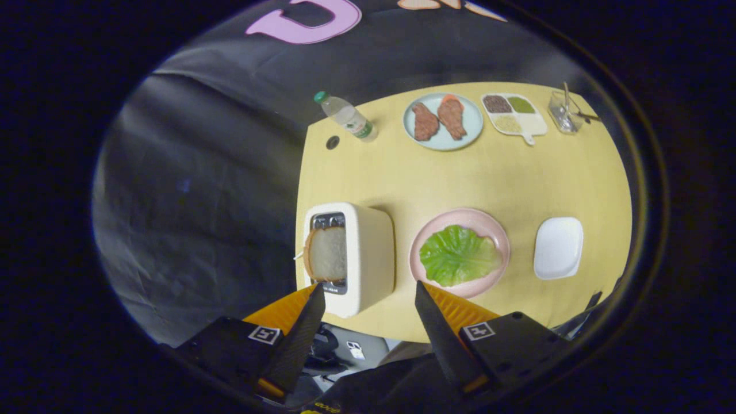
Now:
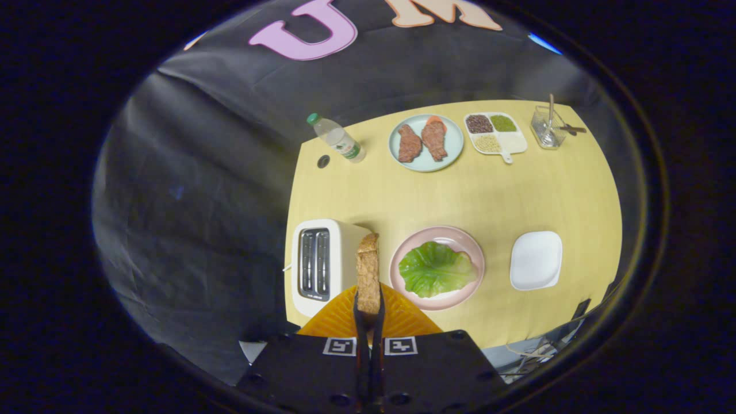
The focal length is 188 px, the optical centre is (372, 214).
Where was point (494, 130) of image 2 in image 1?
[513, 111]
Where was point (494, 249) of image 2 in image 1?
[518, 234]
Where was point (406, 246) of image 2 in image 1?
[426, 230]
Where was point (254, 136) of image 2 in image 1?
[258, 122]
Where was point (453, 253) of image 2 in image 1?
[478, 238]
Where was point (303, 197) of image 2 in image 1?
[313, 181]
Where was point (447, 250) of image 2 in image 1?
[471, 235]
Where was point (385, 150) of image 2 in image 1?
[399, 128]
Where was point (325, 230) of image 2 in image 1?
[340, 214]
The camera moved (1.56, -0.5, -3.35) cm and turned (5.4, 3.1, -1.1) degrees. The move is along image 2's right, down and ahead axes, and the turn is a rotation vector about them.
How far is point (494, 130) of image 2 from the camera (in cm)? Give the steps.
Same point in image 1: (513, 111)
Lens distortion: too large to triangulate
Depth ≈ 38.1 cm
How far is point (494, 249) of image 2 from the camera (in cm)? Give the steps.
Same point in image 1: (518, 234)
Lens distortion: too large to triangulate
Depth ≈ 34.2 cm
